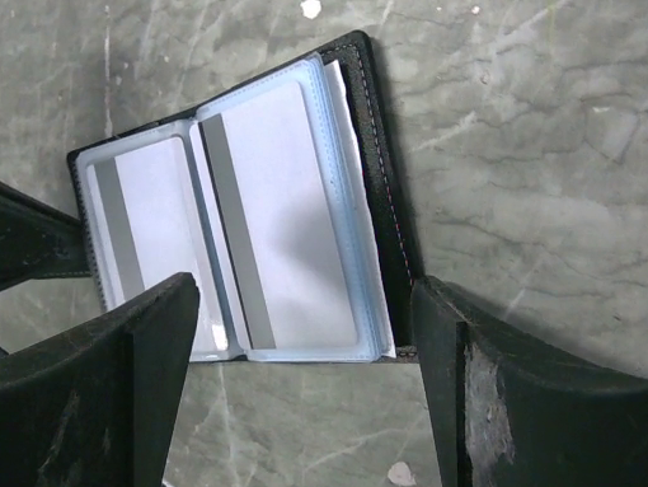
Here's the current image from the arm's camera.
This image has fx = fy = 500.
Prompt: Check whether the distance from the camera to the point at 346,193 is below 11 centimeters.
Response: no

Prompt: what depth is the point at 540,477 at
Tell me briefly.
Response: I'd say 6.5 centimeters.

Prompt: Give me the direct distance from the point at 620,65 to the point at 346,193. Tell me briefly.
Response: About 7.7 centimeters, straight-line.

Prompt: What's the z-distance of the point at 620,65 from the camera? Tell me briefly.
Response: 11.5 centimeters.

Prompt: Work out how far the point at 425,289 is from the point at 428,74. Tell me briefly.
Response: Best guess: 6.2 centimeters.

